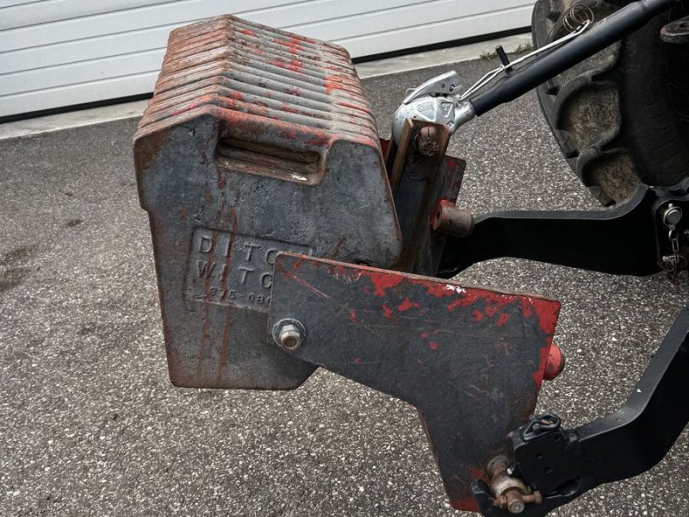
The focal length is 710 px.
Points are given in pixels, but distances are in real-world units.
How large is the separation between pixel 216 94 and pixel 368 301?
47cm

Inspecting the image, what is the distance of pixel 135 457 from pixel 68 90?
4.38 metres

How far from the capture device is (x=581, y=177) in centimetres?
230

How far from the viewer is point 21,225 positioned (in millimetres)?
4012

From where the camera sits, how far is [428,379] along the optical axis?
4.62 ft

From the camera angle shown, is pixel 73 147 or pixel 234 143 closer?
pixel 234 143

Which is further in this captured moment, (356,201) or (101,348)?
(101,348)

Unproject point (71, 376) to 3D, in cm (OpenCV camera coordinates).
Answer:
(-103, 45, 269)

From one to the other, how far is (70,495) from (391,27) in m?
4.66

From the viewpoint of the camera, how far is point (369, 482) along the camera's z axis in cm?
209

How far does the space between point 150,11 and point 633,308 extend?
4468 mm

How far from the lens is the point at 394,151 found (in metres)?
1.64

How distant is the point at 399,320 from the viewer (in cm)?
136

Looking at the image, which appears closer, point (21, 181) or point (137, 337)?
point (137, 337)

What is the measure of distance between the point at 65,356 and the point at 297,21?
12.4 ft

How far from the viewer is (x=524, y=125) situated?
434cm

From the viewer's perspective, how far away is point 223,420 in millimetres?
2373

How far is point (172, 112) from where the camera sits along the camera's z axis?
126cm

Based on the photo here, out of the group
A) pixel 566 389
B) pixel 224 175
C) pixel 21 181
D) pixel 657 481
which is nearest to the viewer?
pixel 224 175

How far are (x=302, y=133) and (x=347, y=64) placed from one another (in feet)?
1.55

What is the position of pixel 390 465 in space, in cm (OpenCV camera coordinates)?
(14, 62, 213)

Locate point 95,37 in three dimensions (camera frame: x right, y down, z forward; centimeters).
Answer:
(-199, -176, 567)

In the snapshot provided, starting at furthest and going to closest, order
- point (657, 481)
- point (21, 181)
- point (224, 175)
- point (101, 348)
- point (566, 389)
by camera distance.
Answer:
point (21, 181), point (101, 348), point (566, 389), point (657, 481), point (224, 175)
